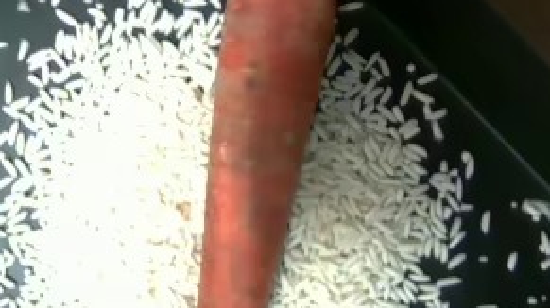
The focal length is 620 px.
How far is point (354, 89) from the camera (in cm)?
17.4
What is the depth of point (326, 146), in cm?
17.6
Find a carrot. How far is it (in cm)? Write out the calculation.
Pixel: (278, 19)
Endpoints: (210, 164), (298, 177)
Apparent span = √((298 − 210)² + (177 − 164)²) = 89 px
Real span ≈ 2.3 cm
Depth = focal length × real span / apparent span = 620 × 2.3 / 89 = 16.0 cm
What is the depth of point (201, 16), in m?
0.172
